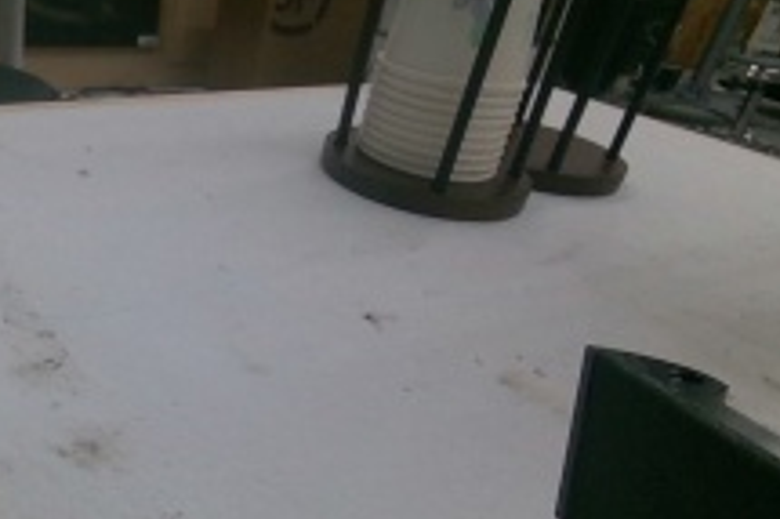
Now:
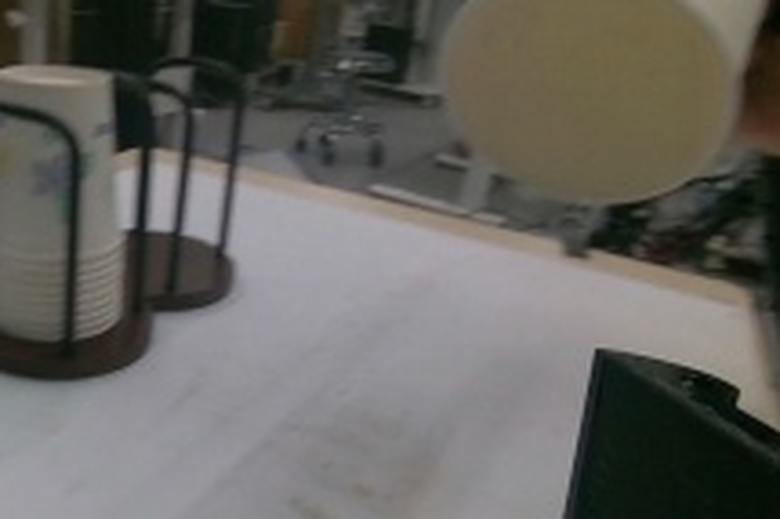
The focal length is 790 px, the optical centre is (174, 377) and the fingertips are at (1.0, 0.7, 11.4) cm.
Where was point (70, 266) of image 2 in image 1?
[469, 96]
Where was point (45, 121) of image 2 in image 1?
out of view
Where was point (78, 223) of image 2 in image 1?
[491, 48]
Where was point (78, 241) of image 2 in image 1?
[485, 69]
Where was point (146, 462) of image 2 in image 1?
[511, 295]
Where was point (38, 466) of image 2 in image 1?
[395, 269]
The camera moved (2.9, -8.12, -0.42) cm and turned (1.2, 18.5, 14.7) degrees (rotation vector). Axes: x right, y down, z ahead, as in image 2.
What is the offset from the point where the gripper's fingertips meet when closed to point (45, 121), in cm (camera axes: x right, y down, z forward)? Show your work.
Same point in image 1: out of view, so can't triangulate
Depth by eye ~ 33.5 cm
Right of the camera = (x - centre x) * depth / focal length = (45 - 174) * 33.5 / 790 = -5.5 cm
Down from the camera = (y - centre y) * depth / focal length = (121 - 377) * 33.5 / 790 = -10.9 cm
Offset = (right, down, depth) - fingertips = (-5.5, -10.9, 33.5) - (1.0, 0.7, 11.4) = (-6.5, -11.6, 22.1) cm
Between the fingers? no
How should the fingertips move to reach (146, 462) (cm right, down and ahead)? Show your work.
Same point in image 1: (511, 295)
Lens distortion: small
Without the rotation = (511, 295) rotated by (-1.2, -18.5, -14.7) degrees = (213, 272)
Parallax in y = 272 - 462 = -190 px
Pixels from centre = 272 - 377 = -105 px
Depth = (focal length * move down - pixels from centre * move ahead) / parallax = (790 * (-8.12) - (-105) * (-0.42)) / (-190) = (-6414.8 - 44.1) / (-190) = -6458.9 / (-190) = 34.0 cm
Right of the camera = (x - centre x) * depth / focal length = (146 - 174) * 34.0 / 790 = -1.2 cm
Down from the camera = (y - centre y) * depth / focal length = (462 - 377) * 34.0 / 790 = 3.7 cm
Offset = (right, down, depth) - fingertips = (-1.2, 3.7, 34.0) - (1.0, 0.7, 11.4) = (-2.2, 3.0, 22.6) cm
Between the fingers? no
